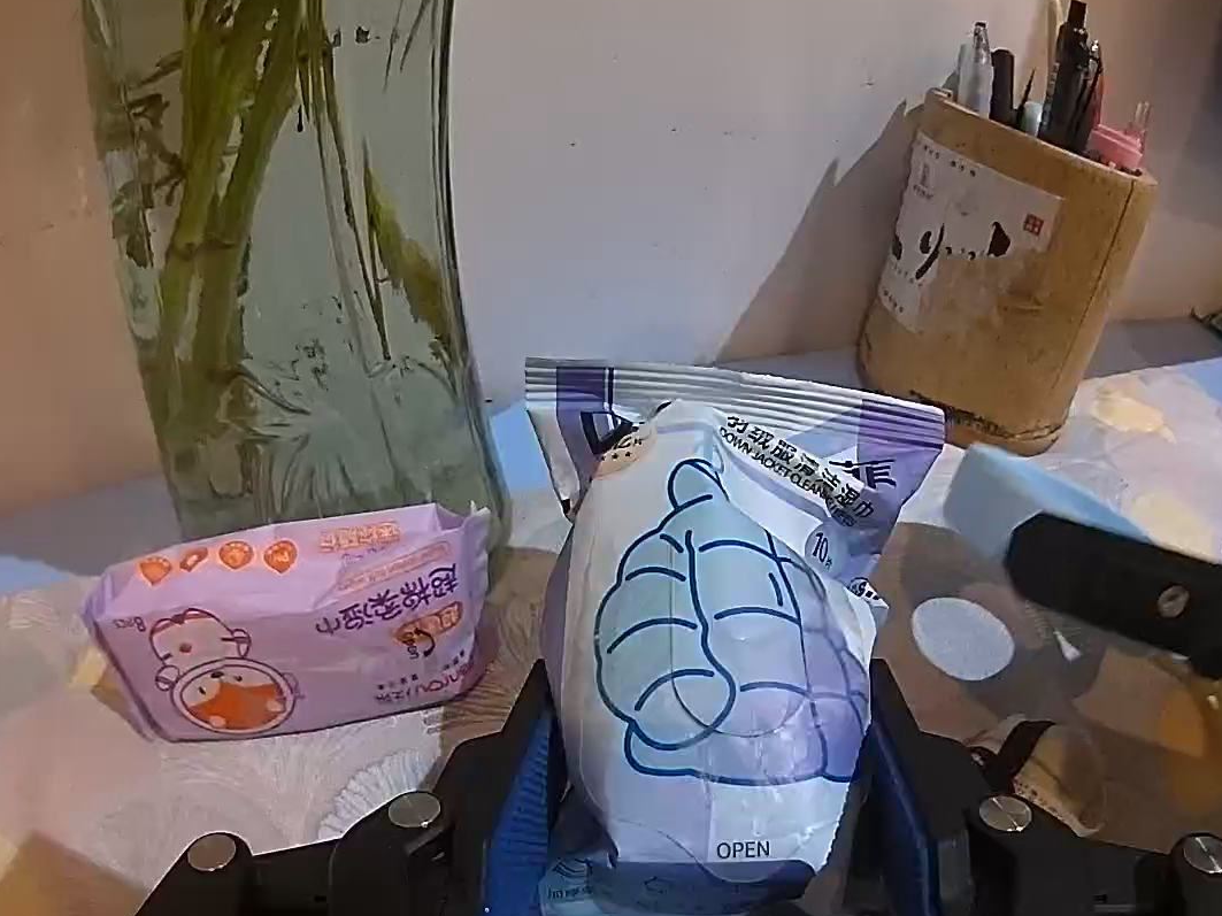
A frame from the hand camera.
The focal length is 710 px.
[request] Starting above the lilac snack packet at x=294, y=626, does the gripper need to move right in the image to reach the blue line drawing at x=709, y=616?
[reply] yes
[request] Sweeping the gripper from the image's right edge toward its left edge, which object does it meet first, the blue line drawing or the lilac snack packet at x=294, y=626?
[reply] the blue line drawing
